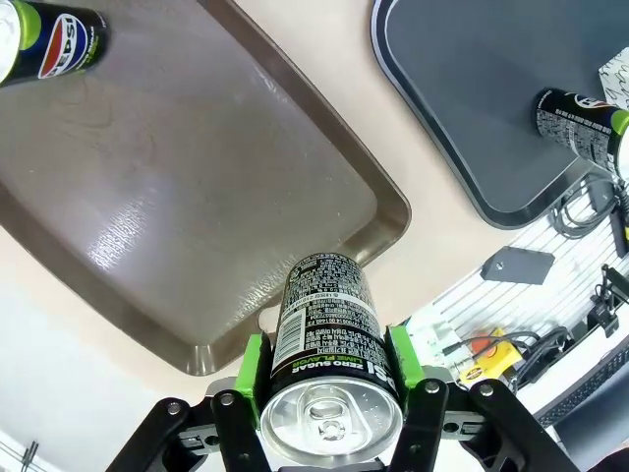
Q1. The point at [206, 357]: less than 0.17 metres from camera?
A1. no

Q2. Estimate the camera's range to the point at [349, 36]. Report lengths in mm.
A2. Relative to the camera, the point at [349, 36] sits at a depth of 235 millimetres.

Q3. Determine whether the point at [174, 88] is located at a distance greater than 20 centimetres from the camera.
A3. yes

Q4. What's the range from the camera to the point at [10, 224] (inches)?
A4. In this image, the depth of the point at [10, 224] is roughly 10.0 inches.

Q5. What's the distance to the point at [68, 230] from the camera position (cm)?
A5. The camera is separated from the point at [68, 230] by 28.2 centimetres.

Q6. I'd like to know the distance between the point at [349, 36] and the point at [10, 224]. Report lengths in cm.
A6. The distance separating the point at [349, 36] and the point at [10, 224] is roughly 34.9 centimetres.

